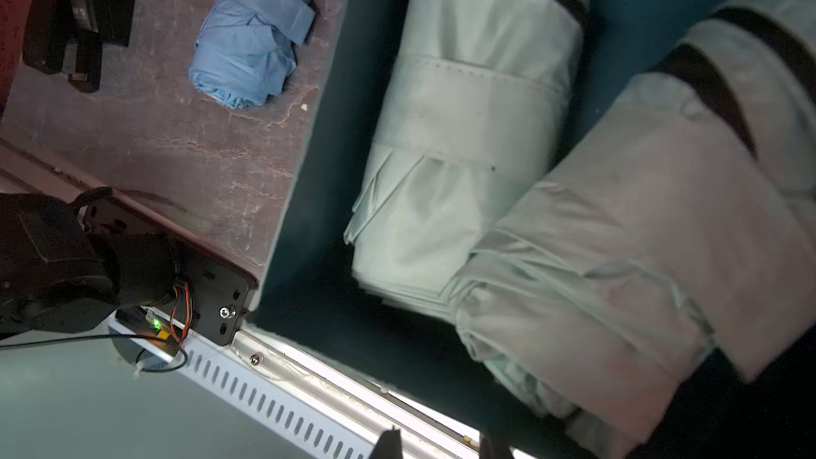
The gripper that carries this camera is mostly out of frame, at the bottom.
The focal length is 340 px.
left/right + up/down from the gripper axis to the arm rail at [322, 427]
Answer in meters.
left 0.110 m, down 0.196 m
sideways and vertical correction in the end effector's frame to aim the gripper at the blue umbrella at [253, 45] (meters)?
left 0.155 m, up 0.106 m
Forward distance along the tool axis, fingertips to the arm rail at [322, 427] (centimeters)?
~16.2 cm
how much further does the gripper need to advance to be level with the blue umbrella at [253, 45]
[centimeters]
~26.7 cm
